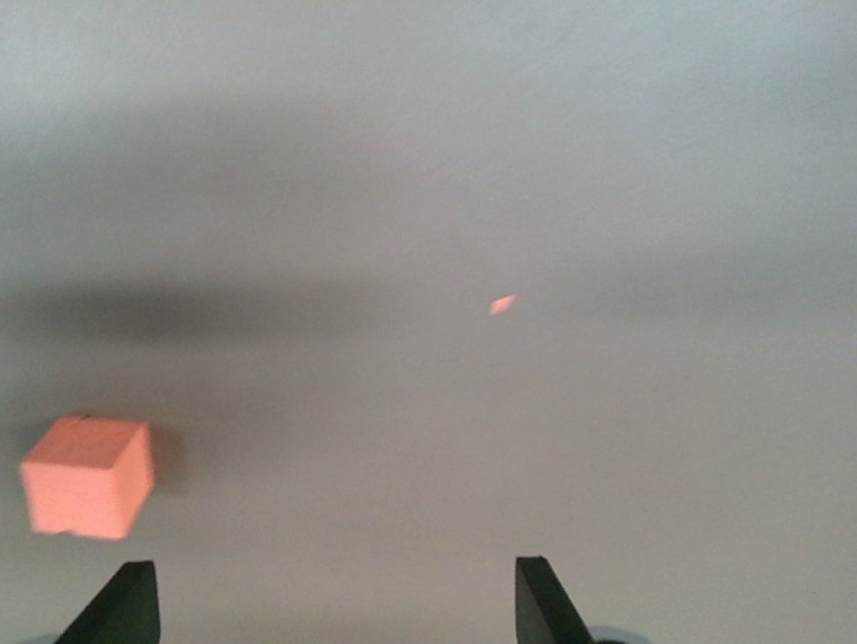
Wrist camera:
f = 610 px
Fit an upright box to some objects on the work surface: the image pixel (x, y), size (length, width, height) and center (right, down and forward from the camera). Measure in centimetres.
- orange cube: [90, 476], [6.9, 6.2, 6.1], [-24.3, 10.8, 41.9] cm

